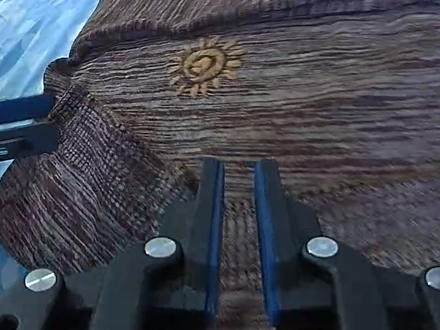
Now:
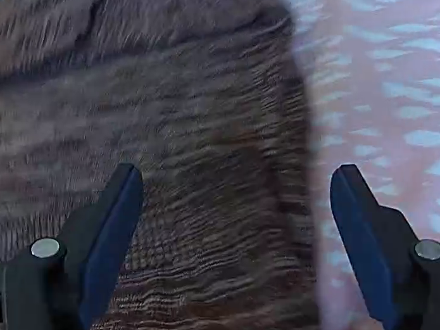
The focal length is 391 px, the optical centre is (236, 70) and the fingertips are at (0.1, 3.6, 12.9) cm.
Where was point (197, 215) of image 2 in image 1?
out of view
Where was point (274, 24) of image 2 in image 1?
out of view
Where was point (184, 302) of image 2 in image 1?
out of view
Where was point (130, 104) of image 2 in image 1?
out of view
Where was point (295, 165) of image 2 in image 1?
out of view
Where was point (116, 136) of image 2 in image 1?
[432, 97]
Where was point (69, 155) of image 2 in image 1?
[368, 115]
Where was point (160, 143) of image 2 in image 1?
out of view
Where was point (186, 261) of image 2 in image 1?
out of view
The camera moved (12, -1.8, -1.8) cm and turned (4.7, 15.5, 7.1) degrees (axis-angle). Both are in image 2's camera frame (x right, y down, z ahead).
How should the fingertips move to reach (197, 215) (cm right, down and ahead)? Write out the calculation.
In image 1: out of view, so can't triangulate
Estimated depth ≈ 17.0 cm
Right of the camera ≈ -1.8 cm
Down from the camera ≈ 6.6 cm
From the fingertips = (right, down, depth) - fingertips = (-1.8, 6.6, 17.0) - (0.1, 3.6, 12.9) = (-1.9, 3.0, 4.1) cm
Is that point where the fingertips would close? no
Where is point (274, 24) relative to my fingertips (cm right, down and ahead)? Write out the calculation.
In image 1: out of view, so can't triangulate
Estimated depth ≈ 23.2 cm
Right of the camera = (x - centre x) × depth / focal length = (274 - 236) × 23.2 / 391 = 2.3 cm
Down from the camera = (y - centre y) × depth / focal length = (24 - 70) × 23.2 / 391 = -2.7 cm
From the fingertips = (right, down, depth) - fingertips = (2.3, -2.7, 23.2) - (0.1, 3.6, 12.9) = (2.2, -6.3, 10.3) cm
Is that point where the fingertips would close? no
